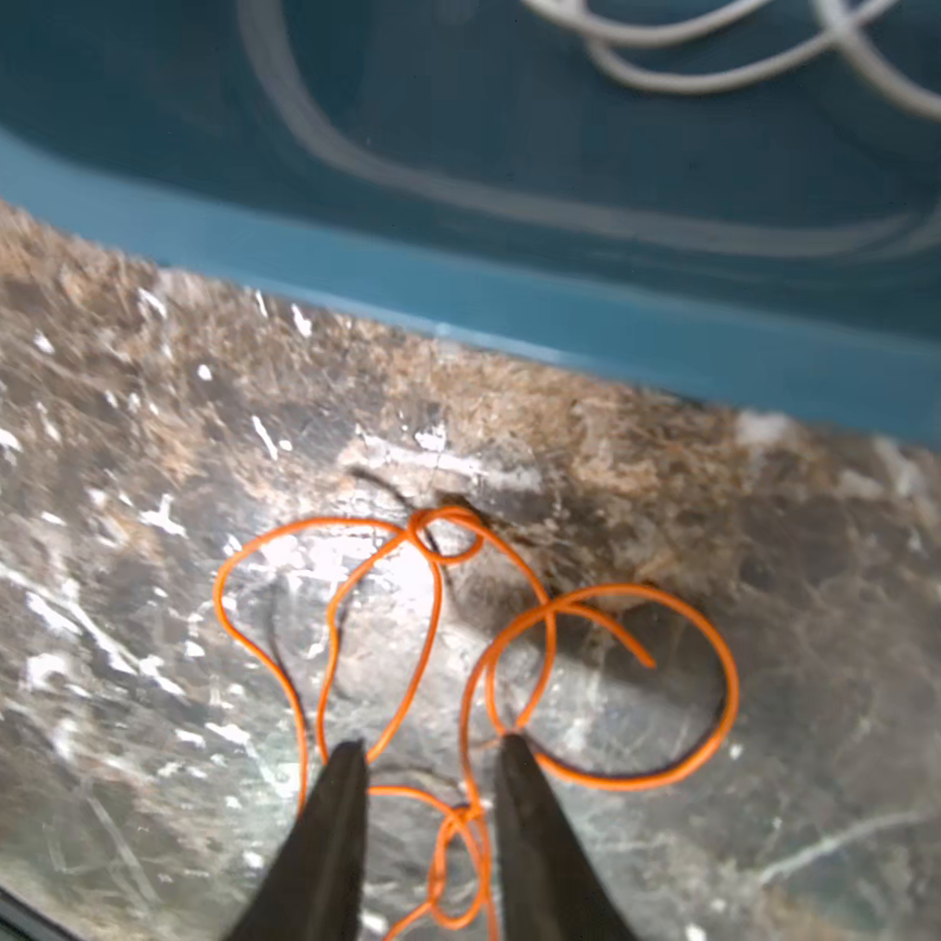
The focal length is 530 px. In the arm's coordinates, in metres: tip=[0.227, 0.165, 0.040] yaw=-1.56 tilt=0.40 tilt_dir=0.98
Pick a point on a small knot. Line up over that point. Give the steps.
Small knot: at (440, 530)
Going straight down, the gripper lands at: (470, 664)
Error right in the picture ≈ -0.008 m
Error up in the picture ≈ 0.030 m
Picture right, in the arm's axes = (cos(yaw), sin(yaw)) = (cos(-1.56), sin(-1.56)) = (0.011, -1.000)
Picture up, in the arm's axes = (-sin(yaw), cos(yaw)) = (1.000, 0.011)
Move = error right * picture right + error up * picture up = -0.008 * (0.011, -1.000) + 0.030 * (1.000, 0.011) = (0.030, 0.008) m
New position = tip + move = (0.227, 0.165) + (0.030, 0.008) = (0.257, 0.173) m
Length of the move = sqrt(0.030^2 + 0.008^2) = 0.031 m
Lined up already (within 0.02 m)? 0.031 >= 0.02, so no
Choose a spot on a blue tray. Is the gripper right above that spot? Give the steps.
Blue tray: at (412, 277)
Going straight down, the gripper lands at: (470, 664)
Error right in the picture ≈ 0.011 m (measured parallel to the ground, though from here the point appears left of the landing spot)
Error up in the picture ≈ 0.075 m
Picture right, in the arm's axes = (cos(yaw), sin(yaw)) = (cos(-1.56), sin(-1.56)) = (0.011, -1.000)
Picture up, in the arm's axes = (-sin(yaw), cos(yaw)) = (1.000, 0.011)
Move = error right * picture right + error up * picture up = 0.011 * (0.011, -1.000) + 0.075 * (1.000, 0.011) = (0.075, -0.010) m
New position = tip + move = (0.227, 0.165) + (0.075, -0.010) = (0.302, 0.155) m
Length of the move = sqrt(0.075^2 + (-0.010)^2) = 0.076 m
Lined up (within 0.02 m)? 0.076 >= 0.02, so no
